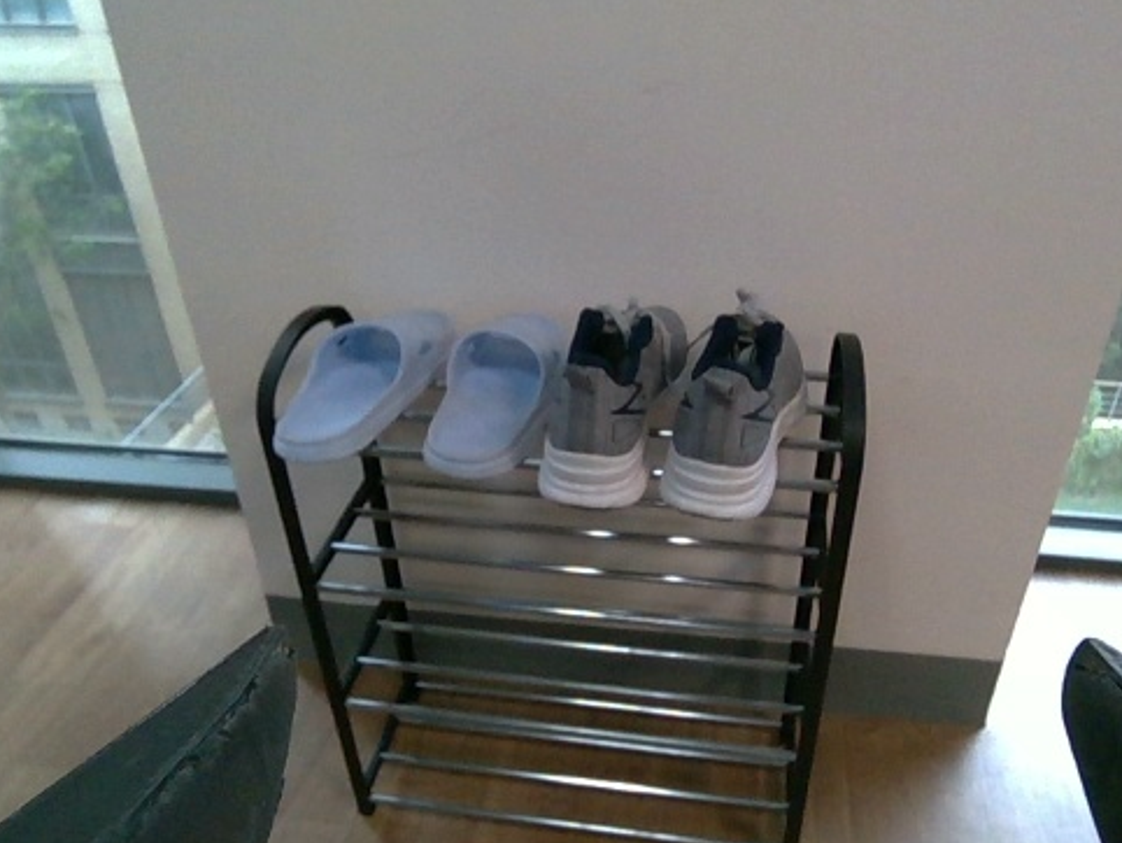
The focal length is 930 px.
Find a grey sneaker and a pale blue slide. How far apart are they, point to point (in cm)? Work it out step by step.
Grey sneaker: at (629, 355), depth ≈ 67.8 cm
Pale blue slide: at (375, 366), depth ≈ 75.7 cm
Gap across the image ≈ 20.5 cm
Depth gap = 75.7 - 67.8 = 7.9 cm
Total distance = √(gap across the image² + depth gap²) = √(20.5² + 7.9²) = 22.0 cm
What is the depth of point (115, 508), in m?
1.583
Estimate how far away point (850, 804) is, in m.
1.020
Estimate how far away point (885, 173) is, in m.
0.734
